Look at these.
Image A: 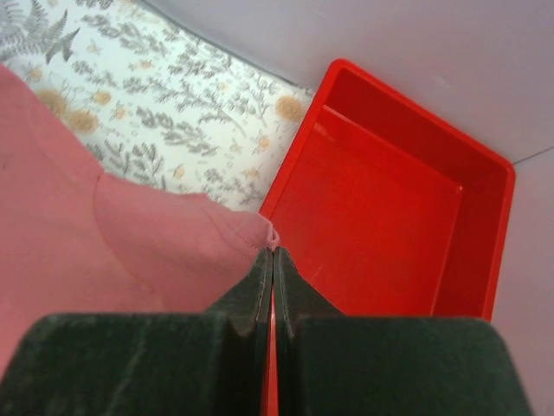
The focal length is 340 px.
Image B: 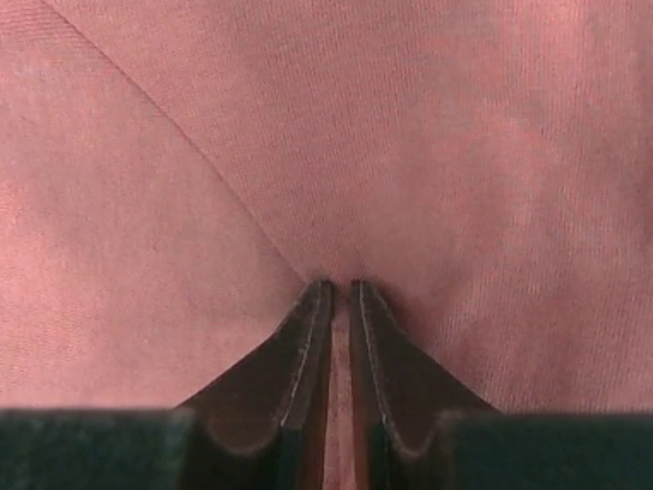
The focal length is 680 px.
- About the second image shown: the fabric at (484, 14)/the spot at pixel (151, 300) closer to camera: The fabric at (484, 14).
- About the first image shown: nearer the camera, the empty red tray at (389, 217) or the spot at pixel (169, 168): The spot at pixel (169, 168).
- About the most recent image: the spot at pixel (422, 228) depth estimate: 12.3 cm.
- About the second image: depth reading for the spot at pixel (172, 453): 3.7 cm.
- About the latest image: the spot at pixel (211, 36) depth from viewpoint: 11.8 cm.
